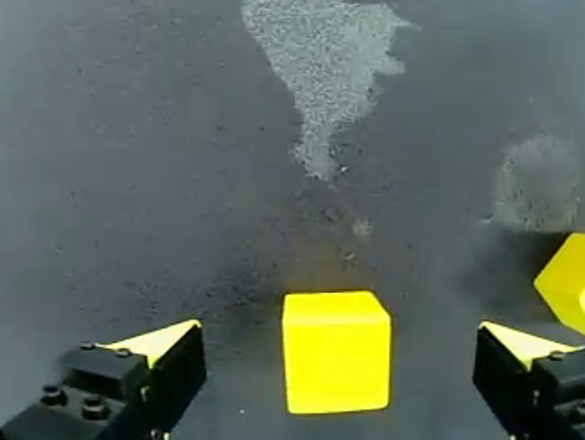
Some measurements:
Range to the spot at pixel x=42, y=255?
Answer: about 12.8 cm
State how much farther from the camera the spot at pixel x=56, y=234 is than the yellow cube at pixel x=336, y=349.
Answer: about 2.7 cm
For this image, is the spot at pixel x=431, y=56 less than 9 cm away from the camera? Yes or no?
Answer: no
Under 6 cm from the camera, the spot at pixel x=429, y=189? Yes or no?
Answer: no
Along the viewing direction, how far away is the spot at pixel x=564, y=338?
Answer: about 13.0 cm
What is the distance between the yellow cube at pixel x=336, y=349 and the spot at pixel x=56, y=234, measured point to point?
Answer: about 11.2 cm
